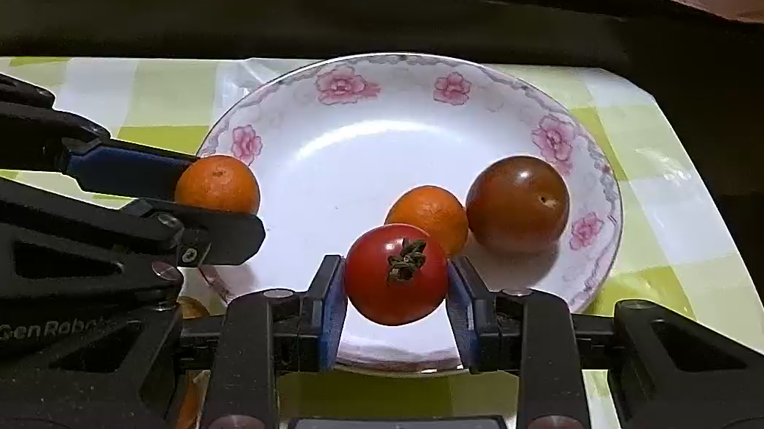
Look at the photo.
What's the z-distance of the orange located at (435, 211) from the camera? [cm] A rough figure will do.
~20 centimetres.
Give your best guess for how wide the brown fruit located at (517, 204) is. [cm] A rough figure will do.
~4 centimetres.
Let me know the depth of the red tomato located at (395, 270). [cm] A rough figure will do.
~13 centimetres.
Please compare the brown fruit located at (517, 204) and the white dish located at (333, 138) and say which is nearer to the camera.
The brown fruit.
